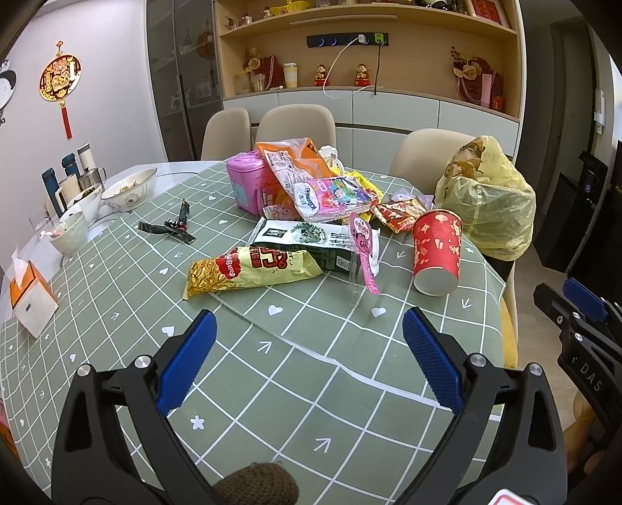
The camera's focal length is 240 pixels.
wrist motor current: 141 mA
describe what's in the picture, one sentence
A gripper with blue pads faces a table with a green grid-patterned cloth, holding snack packets, a red cup, bowls and a tissue box, with chairs and shelving behind.
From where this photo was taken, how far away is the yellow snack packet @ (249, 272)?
10 in
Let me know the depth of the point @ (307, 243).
11 in
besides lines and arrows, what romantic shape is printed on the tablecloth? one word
Hearts
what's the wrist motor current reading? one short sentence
The wrist motor current is 141 mA.
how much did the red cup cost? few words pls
Can't tell from the photo.
